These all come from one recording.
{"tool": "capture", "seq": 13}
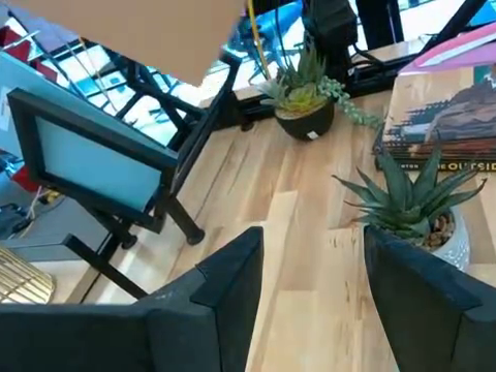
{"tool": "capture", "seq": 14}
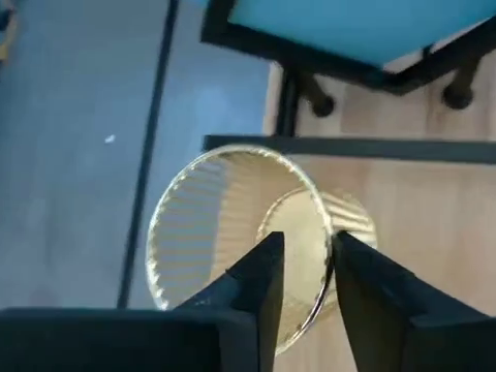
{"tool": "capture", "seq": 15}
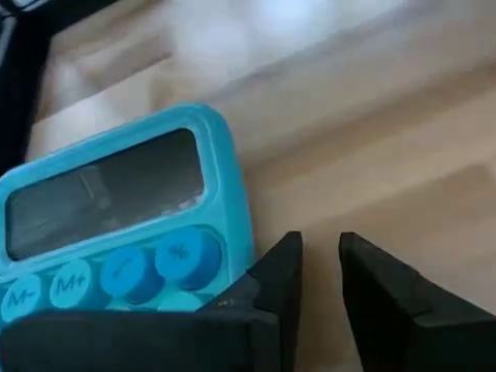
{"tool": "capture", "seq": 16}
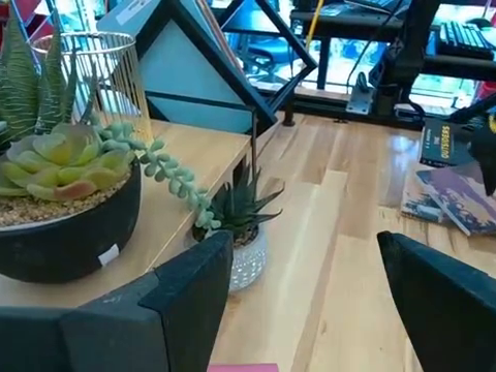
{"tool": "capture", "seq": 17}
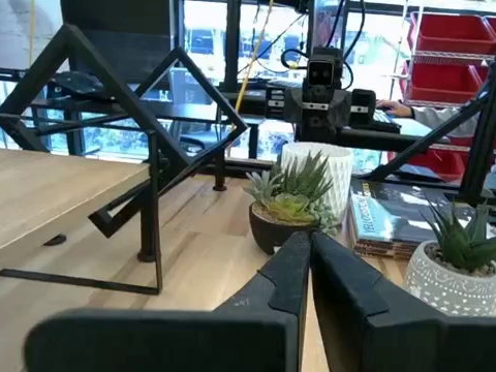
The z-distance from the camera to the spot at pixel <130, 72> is 2.82 meters.
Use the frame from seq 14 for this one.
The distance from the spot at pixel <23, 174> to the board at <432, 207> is 2.74 meters.
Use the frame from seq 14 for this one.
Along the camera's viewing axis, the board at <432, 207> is 0.19 meters out.
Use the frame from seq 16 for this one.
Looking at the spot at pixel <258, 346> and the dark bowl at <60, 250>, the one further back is the spot at pixel <258, 346>.
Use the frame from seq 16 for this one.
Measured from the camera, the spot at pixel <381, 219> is 0.49 meters away.
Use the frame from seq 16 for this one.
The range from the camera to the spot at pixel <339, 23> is 1.05 meters.
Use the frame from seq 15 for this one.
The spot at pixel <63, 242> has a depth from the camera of 0.12 meters.
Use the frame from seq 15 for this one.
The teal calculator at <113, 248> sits 0.11 meters from the camera.
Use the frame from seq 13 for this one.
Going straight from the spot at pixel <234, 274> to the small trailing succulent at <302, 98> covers 0.50 meters.
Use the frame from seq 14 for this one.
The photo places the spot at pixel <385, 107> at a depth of 0.36 meters.
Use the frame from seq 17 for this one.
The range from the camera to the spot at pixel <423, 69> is 2.66 meters.
